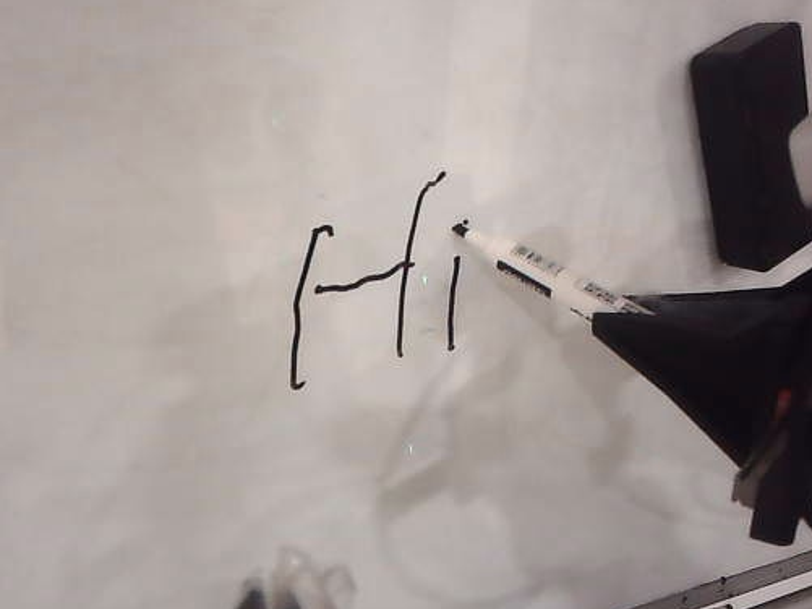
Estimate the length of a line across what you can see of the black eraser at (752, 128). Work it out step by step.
Physical span ~ 12.8 cm
Opposite edges: (743, 28), (765, 270)
Span in the image = sqrt((765 - 743)**2 + (270 - 28)**2) = 243 px
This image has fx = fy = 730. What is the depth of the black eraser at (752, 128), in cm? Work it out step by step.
Depth = focal length * physical span / span in the image = 730 * 12.8 / 243 = 38.5 cm
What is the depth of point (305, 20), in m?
0.291
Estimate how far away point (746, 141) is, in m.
0.376
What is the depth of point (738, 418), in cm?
26.1
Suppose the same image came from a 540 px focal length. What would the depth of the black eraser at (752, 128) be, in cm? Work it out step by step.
Depth = focal length * physical span / span in the image = 540 * 12.8 / 243 = 28.4 cm
